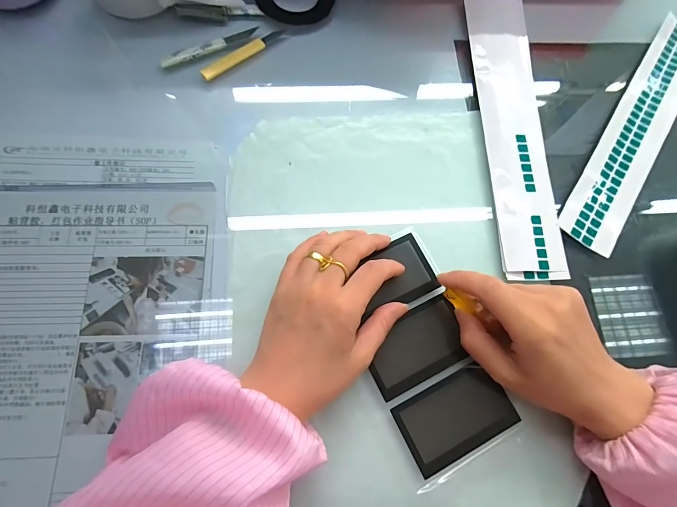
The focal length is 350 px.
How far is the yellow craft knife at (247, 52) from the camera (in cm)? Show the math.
Edge pixels: (203, 77), (282, 30)
True size parallel to the image plane: about 9.0 cm
Apparent size = sqrt((282 - 203)^2 + (77 - 30)^2) = 92 px
Distance = focal length * true size / apparent size = 350 * 9.0 / 92 = 34.2 cm
